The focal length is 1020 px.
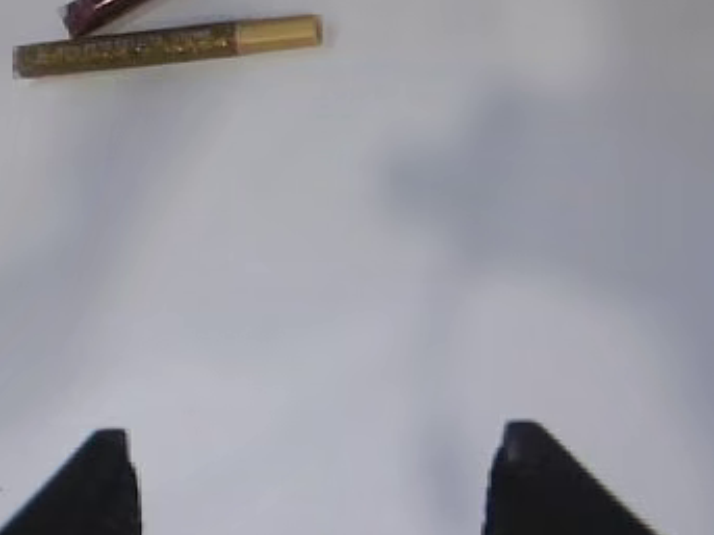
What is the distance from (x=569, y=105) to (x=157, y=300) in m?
0.17

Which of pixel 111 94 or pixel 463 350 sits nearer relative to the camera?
pixel 463 350

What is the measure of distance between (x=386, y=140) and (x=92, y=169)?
12.2cm

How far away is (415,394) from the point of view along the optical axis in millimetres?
376

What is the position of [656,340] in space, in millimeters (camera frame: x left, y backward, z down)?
(-104, -363, 25)

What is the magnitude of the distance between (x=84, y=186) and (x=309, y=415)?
132mm

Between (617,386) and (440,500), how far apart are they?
7.4 cm

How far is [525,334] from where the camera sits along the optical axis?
1.219ft

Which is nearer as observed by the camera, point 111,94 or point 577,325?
point 577,325

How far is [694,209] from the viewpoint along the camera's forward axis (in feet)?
1.20

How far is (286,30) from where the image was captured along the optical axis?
0.39 meters

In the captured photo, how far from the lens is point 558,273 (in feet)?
1.22

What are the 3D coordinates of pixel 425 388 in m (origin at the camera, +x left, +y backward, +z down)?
(-0.025, -0.376, 0.044)

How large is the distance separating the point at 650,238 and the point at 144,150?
198 millimetres

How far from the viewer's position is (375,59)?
396 millimetres

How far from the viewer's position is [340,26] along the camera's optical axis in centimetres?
40.1

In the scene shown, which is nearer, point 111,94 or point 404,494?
point 404,494

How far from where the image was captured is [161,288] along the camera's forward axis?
15.78 inches

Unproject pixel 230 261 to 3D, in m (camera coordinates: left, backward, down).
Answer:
(0.050, -0.397, -0.002)

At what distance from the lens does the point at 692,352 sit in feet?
1.18

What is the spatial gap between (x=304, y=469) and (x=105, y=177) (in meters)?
0.14
